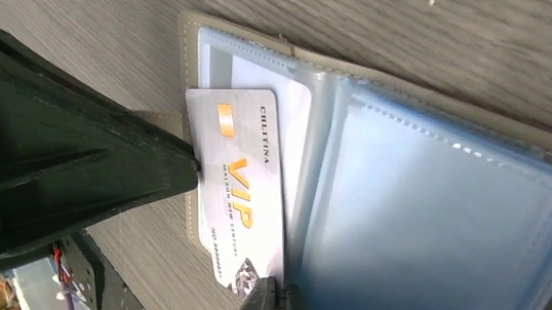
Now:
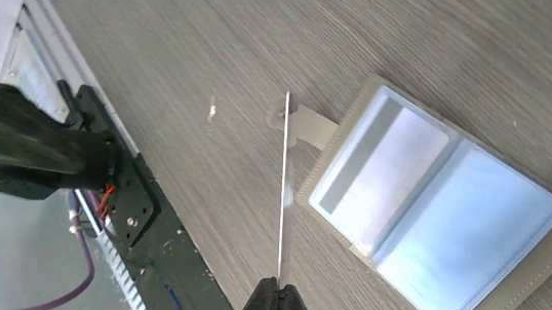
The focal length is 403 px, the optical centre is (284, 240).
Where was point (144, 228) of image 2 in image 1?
[97, 290]
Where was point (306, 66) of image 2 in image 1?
[125, 37]
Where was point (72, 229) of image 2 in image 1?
[60, 295]
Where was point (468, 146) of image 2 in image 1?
[345, 95]
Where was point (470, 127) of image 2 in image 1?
[351, 48]
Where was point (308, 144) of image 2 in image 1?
hidden
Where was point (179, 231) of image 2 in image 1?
[124, 289]
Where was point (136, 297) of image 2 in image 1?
out of view
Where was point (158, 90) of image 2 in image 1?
hidden
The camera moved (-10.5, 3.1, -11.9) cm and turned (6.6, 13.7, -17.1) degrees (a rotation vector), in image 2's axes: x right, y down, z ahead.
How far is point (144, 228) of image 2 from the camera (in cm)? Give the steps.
Same point in image 1: (97, 290)
Lens distortion: small
Corrected for the turn = (97, 290) rotated by (-6.6, -13.7, 17.1) degrees = (-56, 266)
Shift in x = -56 - 144 = -200 px
Pixels from centre = -56 - 284 = -340 px
Depth = (focal length · move right - pixels from centre · move ahead) / shift = (403 · (-10.5) - (-340) · (-11.9)) / (-200) = (-4231.5 - 4046) / (-200) = -8277.5 / (-200) = 41.4 cm
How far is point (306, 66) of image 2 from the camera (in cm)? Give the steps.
Same point in image 1: (125, 37)
Lens distortion: small
Corrected for the turn = (125, 37) rotated by (-6.6, -13.7, 17.1) degrees = (83, 20)
Shift in x = 83 - 306 = -223 px
Pixels from centre = 83 - 284 = -201 px
Depth = (focal length · move right - pixels from centre · move ahead) / shift = (403 · (-10.5) - (-201) · (-11.9)) / (-223) = (-4231.5 - 2391.9) / (-223) = -6623.4 / (-223) = 29.7 cm
